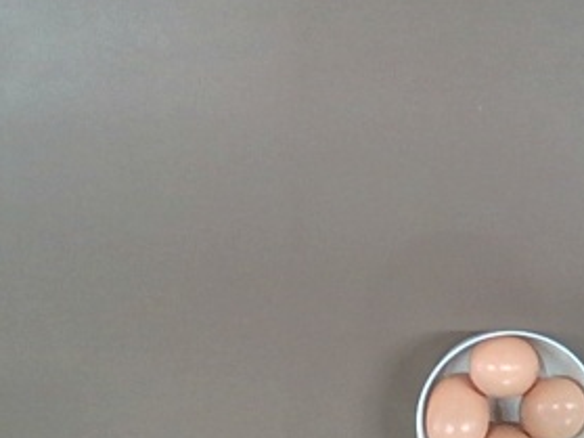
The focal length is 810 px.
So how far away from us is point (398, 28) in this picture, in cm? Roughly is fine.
Approximately 53 cm.
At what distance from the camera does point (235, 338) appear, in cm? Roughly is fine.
56 cm from the camera.
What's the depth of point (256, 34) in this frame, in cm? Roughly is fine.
Looks like 54 cm.
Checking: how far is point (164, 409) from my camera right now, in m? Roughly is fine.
About 0.57 m.
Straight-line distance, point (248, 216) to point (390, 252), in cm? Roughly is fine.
It comes to 10 cm.
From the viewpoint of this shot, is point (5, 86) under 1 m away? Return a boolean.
True
